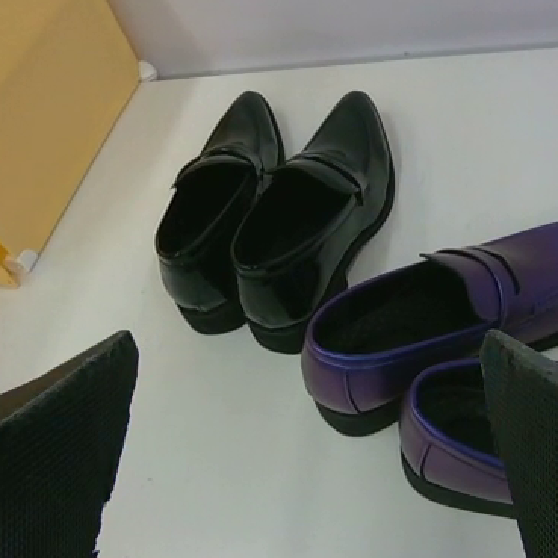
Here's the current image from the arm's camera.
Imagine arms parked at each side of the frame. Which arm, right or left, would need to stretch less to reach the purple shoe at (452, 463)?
right
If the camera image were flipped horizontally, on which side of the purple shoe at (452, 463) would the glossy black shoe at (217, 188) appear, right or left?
right
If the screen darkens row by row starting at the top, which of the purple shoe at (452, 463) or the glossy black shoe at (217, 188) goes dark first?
the glossy black shoe
